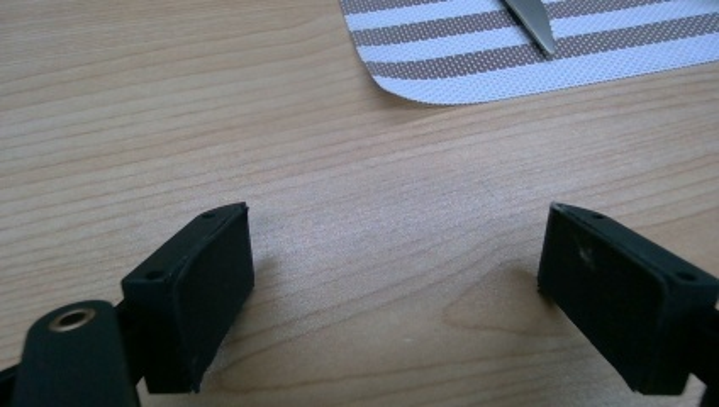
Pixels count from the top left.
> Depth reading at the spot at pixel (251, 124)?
12.8 cm
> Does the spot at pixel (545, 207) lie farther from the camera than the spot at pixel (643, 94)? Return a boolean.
false
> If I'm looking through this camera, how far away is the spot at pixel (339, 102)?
13.3 cm
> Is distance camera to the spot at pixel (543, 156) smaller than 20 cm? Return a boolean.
true
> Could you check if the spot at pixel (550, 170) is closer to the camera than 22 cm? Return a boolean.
true
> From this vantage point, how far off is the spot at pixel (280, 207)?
11.3 cm
